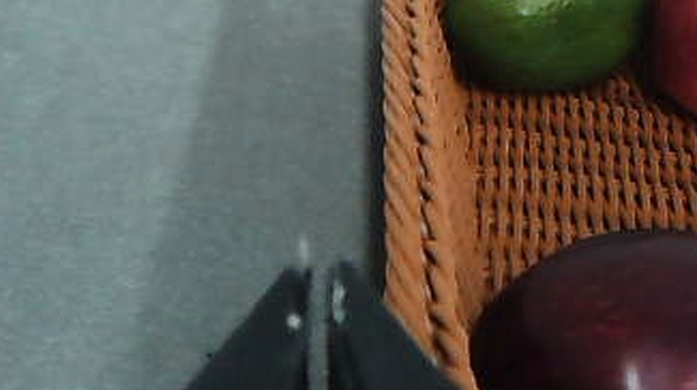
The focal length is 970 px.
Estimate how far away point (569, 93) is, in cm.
37.0
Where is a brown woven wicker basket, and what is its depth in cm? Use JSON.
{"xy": [498, 178], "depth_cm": 32.0}
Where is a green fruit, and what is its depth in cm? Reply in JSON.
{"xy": [545, 7], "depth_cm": 33.4}
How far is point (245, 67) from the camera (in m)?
0.378
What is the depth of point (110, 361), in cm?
25.4
